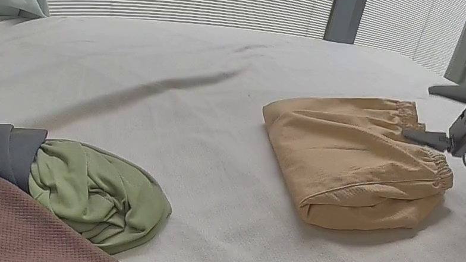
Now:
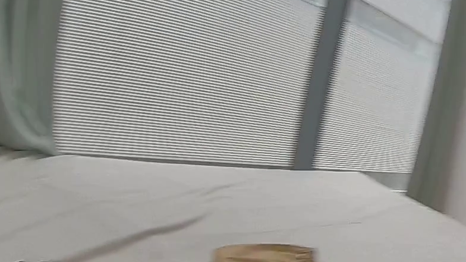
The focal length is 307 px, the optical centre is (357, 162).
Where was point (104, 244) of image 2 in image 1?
[97, 100]
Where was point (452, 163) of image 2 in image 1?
out of view
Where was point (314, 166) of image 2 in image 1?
[357, 46]
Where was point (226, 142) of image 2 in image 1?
[254, 4]
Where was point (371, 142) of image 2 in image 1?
[416, 22]
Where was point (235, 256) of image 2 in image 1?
[305, 111]
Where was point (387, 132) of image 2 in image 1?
[435, 14]
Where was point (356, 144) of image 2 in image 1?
[400, 22]
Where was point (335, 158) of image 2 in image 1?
[377, 35]
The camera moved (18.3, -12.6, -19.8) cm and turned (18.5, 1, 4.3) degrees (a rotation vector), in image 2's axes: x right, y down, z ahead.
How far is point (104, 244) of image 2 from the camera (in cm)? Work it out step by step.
Same point in image 1: (97, 100)
Lens distortion: too large to triangulate
Depth: about 54.6 cm
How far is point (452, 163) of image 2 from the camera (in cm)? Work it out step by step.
Same point in image 1: out of view, so can't triangulate
Depth: about 231.4 cm
